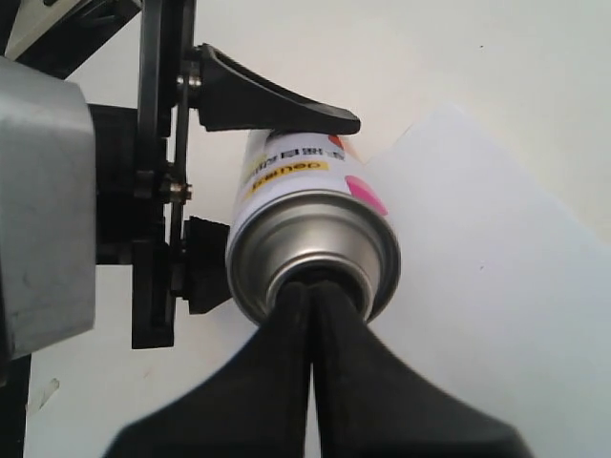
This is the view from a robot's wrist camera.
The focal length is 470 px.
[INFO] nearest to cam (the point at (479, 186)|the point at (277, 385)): The point at (277, 385)
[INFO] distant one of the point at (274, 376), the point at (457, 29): The point at (457, 29)
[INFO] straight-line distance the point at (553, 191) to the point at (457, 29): 16.4 centimetres
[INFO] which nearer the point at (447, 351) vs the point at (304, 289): The point at (304, 289)
